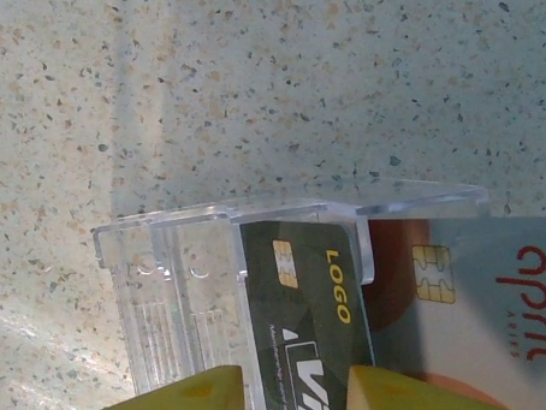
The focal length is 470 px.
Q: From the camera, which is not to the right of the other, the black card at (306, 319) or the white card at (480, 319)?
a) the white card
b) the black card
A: b
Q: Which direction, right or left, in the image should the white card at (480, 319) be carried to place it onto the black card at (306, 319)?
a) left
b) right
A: a
